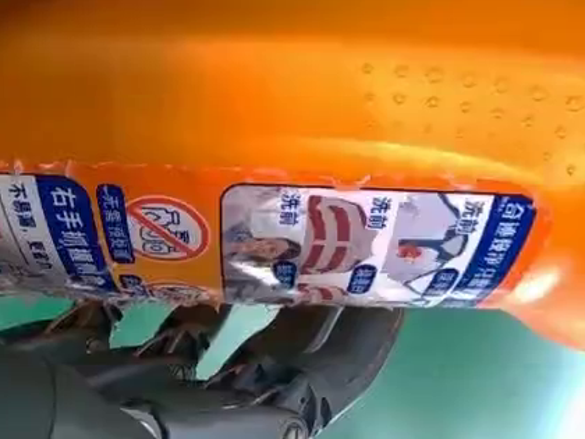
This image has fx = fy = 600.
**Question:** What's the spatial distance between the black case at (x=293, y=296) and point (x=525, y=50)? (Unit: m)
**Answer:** not in the image

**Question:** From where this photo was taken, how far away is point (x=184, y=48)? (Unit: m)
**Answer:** 0.099

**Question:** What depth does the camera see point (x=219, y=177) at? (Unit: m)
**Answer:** 0.102

